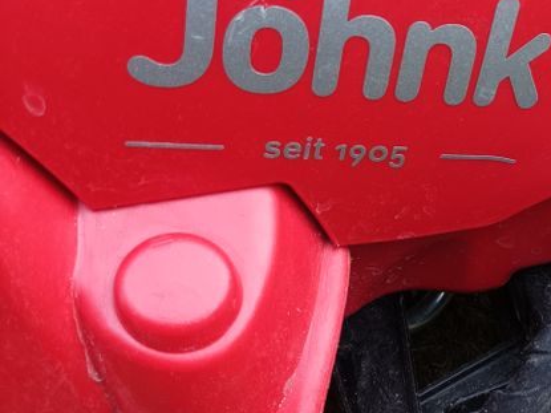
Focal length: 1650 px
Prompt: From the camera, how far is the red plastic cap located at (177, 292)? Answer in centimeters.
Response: 62.0 centimeters.

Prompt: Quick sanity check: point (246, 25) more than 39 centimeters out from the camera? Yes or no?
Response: Yes.

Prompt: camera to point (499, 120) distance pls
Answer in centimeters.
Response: 66.3 centimeters.

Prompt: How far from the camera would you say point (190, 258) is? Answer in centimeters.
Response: 62.9 centimeters.

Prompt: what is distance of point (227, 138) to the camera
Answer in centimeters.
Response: 63.4 centimeters.

